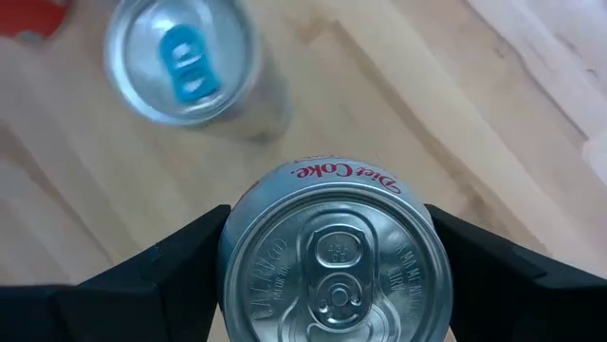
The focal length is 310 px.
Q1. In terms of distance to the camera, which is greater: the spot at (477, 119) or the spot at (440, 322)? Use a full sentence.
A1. Depth comparison of the spot at (477, 119) and the spot at (440, 322): the farther is the spot at (477, 119).

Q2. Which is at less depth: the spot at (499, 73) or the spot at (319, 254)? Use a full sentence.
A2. From the camera's viewpoint, the closer of the spot at (499, 73) and the spot at (319, 254) is the spot at (319, 254).

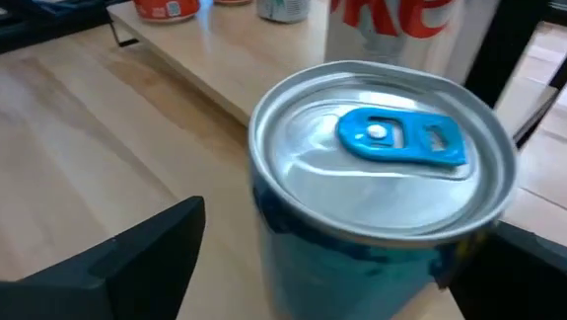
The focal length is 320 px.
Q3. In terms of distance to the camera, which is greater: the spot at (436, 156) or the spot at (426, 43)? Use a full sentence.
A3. Depth comparison of the spot at (436, 156) and the spot at (426, 43): the farther is the spot at (426, 43).

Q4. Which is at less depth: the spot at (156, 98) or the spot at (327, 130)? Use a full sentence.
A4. From the camera's viewpoint, the closer of the spot at (156, 98) and the spot at (327, 130) is the spot at (327, 130).

